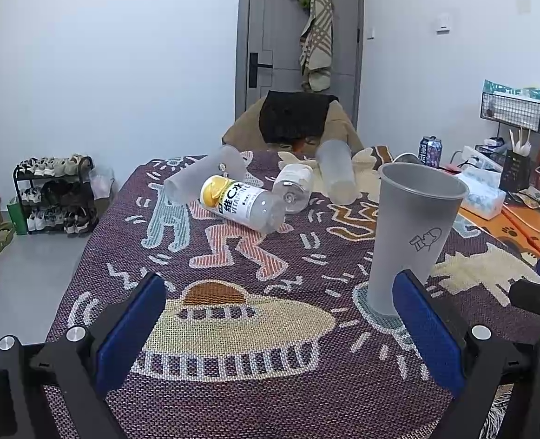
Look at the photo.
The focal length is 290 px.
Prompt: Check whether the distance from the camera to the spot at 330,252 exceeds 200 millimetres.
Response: Yes.

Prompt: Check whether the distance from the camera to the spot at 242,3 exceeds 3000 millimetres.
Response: No.

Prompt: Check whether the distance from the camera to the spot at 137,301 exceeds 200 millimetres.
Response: No.

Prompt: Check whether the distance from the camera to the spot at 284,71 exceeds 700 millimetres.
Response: Yes.

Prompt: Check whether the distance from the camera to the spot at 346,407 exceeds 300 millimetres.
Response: No.

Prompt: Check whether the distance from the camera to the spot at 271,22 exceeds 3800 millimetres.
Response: No.

